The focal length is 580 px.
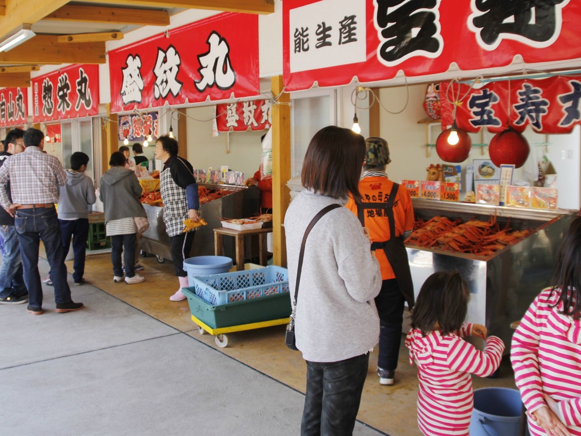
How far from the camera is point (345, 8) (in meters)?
5.64

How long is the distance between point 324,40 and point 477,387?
11.8 ft

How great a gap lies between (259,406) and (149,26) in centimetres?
697

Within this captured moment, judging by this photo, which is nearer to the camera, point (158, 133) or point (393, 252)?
point (393, 252)

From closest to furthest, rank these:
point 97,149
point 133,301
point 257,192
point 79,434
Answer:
1. point 79,434
2. point 133,301
3. point 257,192
4. point 97,149

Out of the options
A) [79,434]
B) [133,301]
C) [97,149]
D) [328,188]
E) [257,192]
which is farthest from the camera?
[97,149]

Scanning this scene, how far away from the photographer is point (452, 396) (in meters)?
2.88

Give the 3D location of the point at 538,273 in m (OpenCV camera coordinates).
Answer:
(2.08, 0.46, 4.91)

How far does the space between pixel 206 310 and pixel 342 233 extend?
2946 millimetres

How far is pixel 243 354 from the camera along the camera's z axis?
501 centimetres

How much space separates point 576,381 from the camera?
7.37 feet

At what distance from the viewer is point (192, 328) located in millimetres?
5749

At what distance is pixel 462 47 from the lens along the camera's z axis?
15.2 ft

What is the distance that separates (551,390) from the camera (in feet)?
7.57

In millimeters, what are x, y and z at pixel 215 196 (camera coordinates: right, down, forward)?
(-1157, -338, 9012)

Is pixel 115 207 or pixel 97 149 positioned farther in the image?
pixel 97 149

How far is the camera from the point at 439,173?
851 centimetres

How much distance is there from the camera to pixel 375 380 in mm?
4450

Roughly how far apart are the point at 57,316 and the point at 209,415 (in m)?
3.06

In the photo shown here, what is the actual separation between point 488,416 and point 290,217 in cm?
146

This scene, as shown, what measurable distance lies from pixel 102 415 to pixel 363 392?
5.98 ft

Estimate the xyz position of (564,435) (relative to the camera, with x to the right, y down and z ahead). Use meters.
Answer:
(1.05, 0.84, 2.25)
